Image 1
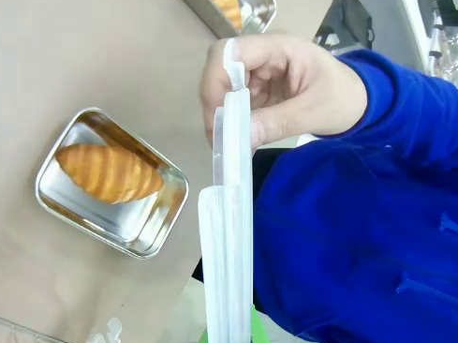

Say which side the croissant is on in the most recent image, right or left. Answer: Left.
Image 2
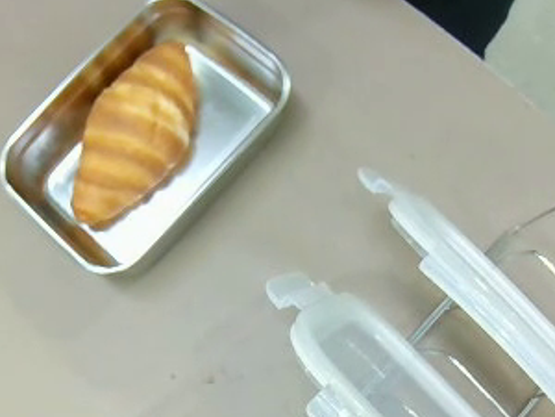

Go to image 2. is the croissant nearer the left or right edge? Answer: Left.
